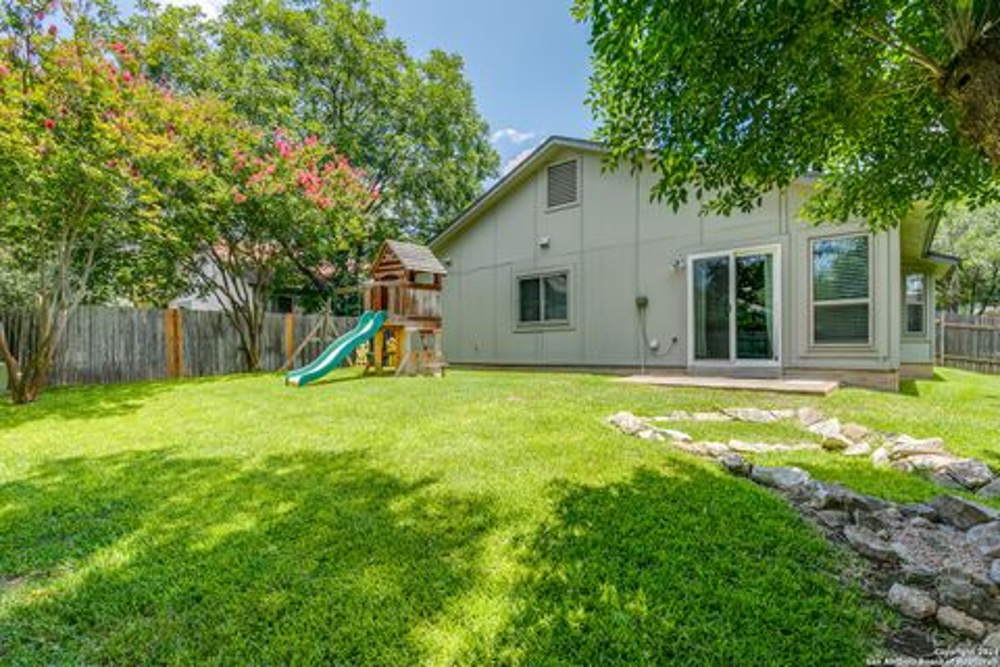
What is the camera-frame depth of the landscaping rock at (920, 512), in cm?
275.5
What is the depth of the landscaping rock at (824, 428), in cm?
464.8
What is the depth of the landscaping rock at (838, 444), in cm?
414.1
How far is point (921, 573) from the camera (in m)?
2.015
